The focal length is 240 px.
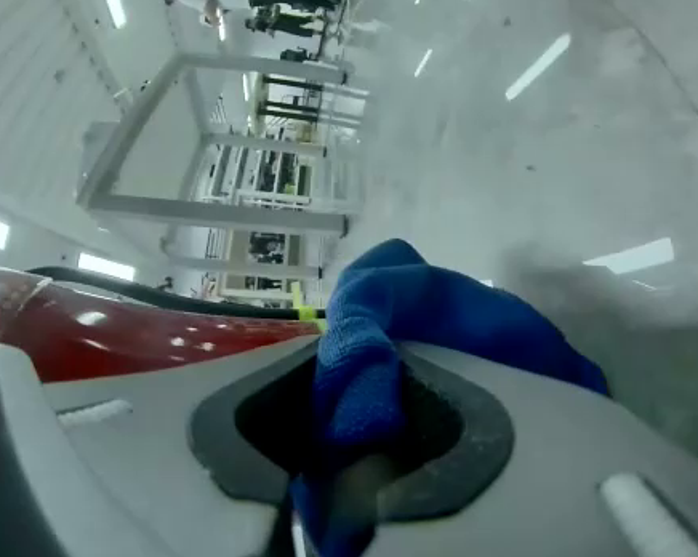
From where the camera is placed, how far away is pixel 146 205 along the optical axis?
504 mm

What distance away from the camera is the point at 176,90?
0.675 m

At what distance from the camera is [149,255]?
0.803 m

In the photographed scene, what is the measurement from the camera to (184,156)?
967 millimetres

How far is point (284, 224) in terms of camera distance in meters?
0.596

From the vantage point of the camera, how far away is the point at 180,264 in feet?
3.150

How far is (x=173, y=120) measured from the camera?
0.752 metres

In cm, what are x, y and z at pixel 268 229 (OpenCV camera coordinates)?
(-21.0, -12.0, 59.8)

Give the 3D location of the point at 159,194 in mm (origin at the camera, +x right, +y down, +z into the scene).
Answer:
(-791, -304, 814)

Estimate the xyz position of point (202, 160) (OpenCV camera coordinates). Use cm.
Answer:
(-81.5, -60.1, 109.9)

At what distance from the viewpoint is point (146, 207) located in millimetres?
504

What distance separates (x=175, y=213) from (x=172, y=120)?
60.5 cm

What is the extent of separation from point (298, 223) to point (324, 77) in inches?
26.65

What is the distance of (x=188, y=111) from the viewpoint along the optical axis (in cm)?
84.8
